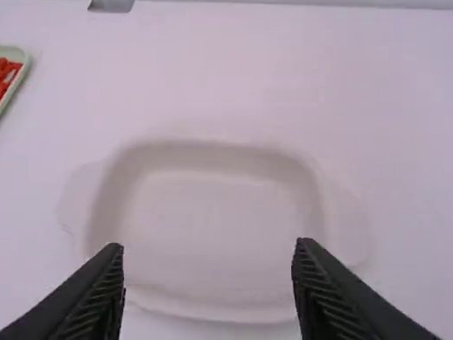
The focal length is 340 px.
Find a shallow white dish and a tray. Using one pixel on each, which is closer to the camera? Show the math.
Shallow white dish: at (208, 217), depth ≈ 30.4 cm
Tray: at (13, 53), depth ≈ 43.9 cm
Depths: 30.4 < 43.9
Closer: shallow white dish
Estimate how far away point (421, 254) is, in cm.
27.9
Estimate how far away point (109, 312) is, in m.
0.091
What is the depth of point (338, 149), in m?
0.341
